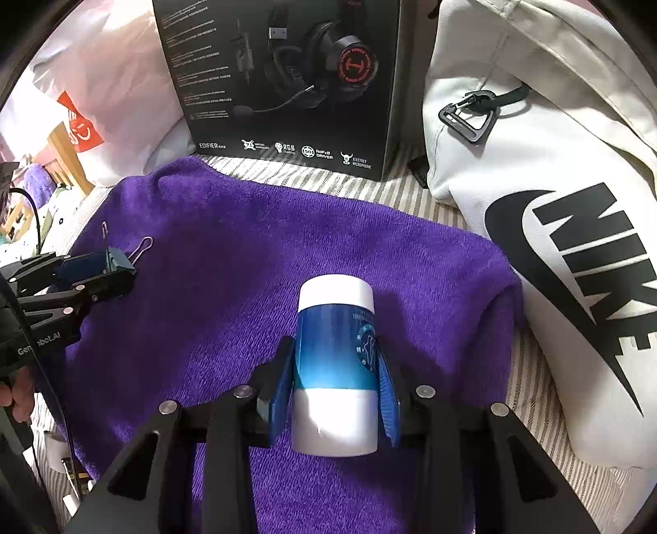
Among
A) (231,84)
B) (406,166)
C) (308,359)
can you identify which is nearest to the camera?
(308,359)

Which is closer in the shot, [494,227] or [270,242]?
[494,227]

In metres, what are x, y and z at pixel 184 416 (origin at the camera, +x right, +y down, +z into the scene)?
(-0.049, 0.045, 0.064)

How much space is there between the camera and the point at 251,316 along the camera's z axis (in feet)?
0.44

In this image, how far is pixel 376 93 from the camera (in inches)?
5.15

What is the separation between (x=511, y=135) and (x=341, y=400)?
0.486 ft

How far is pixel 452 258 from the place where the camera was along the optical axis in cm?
11.9

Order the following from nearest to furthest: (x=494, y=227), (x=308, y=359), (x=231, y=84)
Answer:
(x=308, y=359), (x=494, y=227), (x=231, y=84)

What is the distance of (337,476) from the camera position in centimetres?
9.3

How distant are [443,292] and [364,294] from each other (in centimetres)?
4.7

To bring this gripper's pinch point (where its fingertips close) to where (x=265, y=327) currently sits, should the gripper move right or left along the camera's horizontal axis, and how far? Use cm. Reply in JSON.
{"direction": "left", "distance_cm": 3.8}

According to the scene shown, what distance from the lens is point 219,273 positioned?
5.84 inches

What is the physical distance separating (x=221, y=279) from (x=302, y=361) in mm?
84

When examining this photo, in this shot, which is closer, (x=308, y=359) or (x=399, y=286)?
(x=308, y=359)

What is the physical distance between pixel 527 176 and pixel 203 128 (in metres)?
0.27

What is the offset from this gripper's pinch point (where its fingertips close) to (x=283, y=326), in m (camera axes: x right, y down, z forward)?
(-0.027, -0.012, 0.002)

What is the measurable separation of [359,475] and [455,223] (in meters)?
0.18

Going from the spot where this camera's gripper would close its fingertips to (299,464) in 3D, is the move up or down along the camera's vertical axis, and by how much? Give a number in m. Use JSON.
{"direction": "down", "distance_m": 0.052}

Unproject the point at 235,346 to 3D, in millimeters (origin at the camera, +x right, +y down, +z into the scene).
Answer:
(-53, 37, 126)

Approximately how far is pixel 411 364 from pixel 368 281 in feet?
0.17

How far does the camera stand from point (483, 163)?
0.367ft

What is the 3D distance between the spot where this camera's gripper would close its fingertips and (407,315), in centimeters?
4.2

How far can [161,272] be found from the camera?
152 mm

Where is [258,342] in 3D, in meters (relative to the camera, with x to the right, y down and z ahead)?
(-0.040, 0.034, 0.127)

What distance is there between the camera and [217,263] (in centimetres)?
15.2

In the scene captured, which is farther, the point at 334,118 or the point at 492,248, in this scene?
the point at 334,118

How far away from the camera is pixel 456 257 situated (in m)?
0.12
